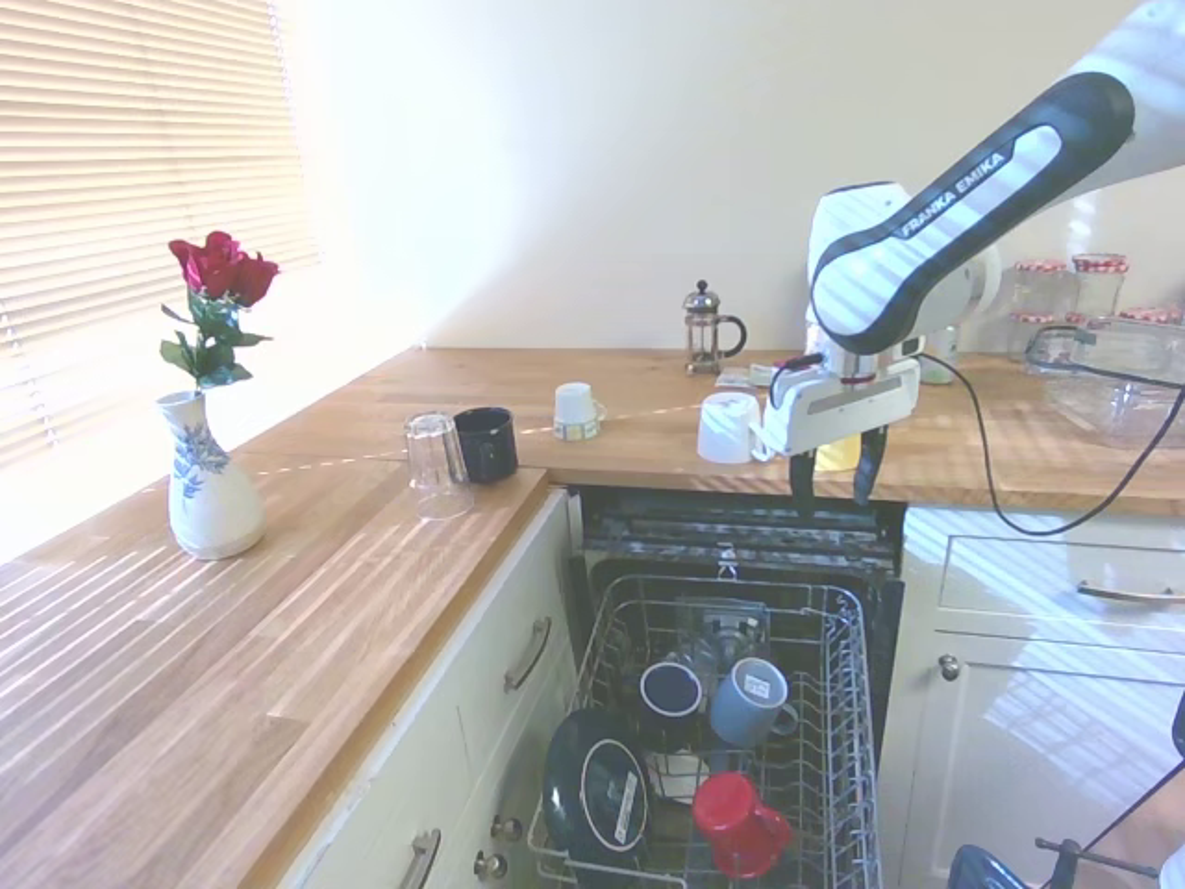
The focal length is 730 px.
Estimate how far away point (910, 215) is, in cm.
54.5
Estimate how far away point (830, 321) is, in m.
0.608
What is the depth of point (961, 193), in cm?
51.4
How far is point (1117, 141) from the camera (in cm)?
45.4
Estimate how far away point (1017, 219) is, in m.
0.500
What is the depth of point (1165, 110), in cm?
44.2
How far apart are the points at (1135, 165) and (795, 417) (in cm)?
33.7
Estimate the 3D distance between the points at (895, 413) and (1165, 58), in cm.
41.8
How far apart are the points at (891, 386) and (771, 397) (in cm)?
16.0
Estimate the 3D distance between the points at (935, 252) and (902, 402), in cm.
29.9
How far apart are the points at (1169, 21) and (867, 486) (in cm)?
50.1
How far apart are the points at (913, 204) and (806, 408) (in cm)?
24.3
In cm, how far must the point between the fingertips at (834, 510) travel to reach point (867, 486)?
4.7
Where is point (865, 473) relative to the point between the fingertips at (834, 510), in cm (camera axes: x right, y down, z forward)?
3.5, -4.2, -0.1
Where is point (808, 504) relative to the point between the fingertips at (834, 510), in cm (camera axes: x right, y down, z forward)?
-4.2, -1.0, -4.1
